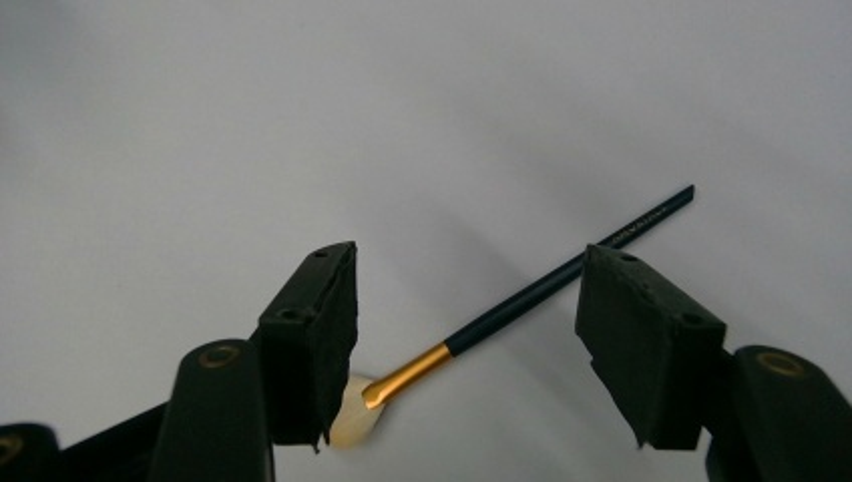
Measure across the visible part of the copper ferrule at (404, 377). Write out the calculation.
Real size ~ 3.5 cm
Opposite edges: (364, 402), (448, 351)
Size in the image = sqrt((448 - 364)**2 + (402 - 351)**2) = 98 px
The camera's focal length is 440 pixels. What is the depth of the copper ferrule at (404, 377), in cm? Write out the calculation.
Distance = focal length * real size / size in the image = 440 * 3.5 / 98 = 15.7 cm
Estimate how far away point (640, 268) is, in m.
0.09
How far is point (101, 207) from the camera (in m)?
0.21
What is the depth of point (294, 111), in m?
0.20
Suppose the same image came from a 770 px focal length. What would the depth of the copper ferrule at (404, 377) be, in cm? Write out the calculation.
Distance = focal length * real size / size in the image = 770 * 3.5 / 98 = 27.5 cm
